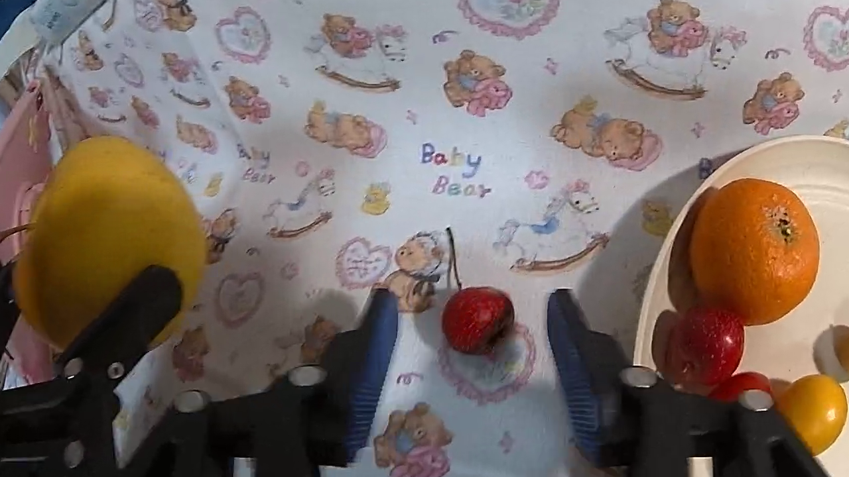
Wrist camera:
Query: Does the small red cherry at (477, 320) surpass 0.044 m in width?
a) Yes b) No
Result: b) No
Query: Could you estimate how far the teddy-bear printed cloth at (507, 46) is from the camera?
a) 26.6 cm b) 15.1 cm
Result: b) 15.1 cm
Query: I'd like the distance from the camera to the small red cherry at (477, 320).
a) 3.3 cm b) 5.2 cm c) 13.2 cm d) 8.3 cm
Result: c) 13.2 cm
